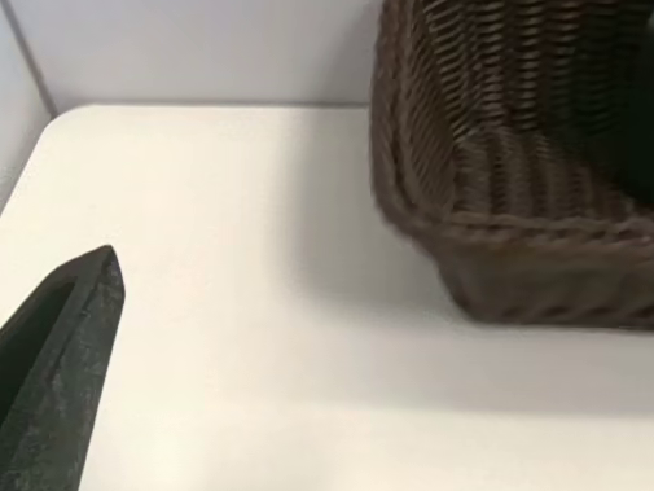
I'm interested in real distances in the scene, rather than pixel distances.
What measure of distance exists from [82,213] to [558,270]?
276 mm

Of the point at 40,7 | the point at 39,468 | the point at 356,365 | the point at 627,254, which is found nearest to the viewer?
the point at 39,468

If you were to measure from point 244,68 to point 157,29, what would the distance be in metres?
0.054

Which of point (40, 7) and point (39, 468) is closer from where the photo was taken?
point (39, 468)

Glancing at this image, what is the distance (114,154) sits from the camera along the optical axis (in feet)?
1.672

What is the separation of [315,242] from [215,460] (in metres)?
0.132

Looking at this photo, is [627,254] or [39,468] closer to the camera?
[39,468]

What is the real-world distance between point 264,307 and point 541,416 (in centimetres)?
14.5

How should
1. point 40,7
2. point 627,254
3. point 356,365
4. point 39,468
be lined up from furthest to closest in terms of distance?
point 40,7, point 356,365, point 627,254, point 39,468

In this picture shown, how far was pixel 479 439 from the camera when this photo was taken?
1.170 ft

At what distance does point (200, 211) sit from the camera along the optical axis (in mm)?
470

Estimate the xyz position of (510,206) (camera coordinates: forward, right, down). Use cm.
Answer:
(43.6, 9.7, -2.0)

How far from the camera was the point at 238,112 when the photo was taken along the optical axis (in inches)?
20.66

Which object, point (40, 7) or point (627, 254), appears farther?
point (40, 7)

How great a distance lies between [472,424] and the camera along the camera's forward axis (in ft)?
1.187

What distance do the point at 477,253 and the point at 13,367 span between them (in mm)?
231

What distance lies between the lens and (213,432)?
1.223 ft

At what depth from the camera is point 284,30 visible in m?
0.485

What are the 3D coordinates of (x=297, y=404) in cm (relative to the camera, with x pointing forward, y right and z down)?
(37.8, -1.3, 7.3)

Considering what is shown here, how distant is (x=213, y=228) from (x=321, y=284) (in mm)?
74

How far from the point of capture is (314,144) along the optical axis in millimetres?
498

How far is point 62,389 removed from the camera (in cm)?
9.7

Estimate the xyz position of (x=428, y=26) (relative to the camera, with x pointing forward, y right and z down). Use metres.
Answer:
(0.424, 0.051, -0.109)
